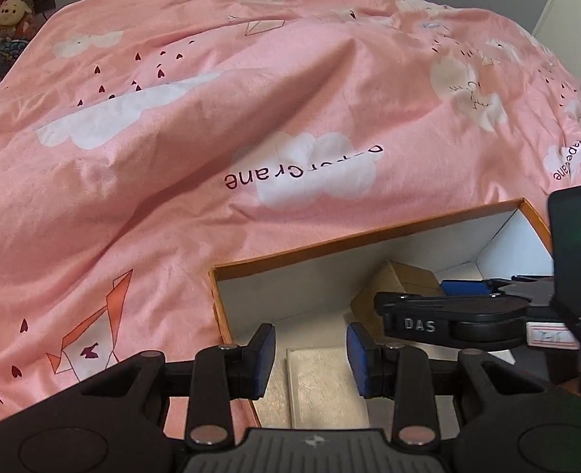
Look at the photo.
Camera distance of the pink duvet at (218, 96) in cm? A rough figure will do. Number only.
34
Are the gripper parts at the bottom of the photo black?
Yes, they are black.
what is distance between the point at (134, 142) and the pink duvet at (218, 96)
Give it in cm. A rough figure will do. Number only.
10
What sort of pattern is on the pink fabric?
It has pale cloud shapes and small dark-outlined drawings scattered over it.
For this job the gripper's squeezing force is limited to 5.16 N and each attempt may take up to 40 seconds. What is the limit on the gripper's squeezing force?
5.16 N
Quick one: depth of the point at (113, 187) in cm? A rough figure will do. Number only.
30
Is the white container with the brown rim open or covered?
Open at the top
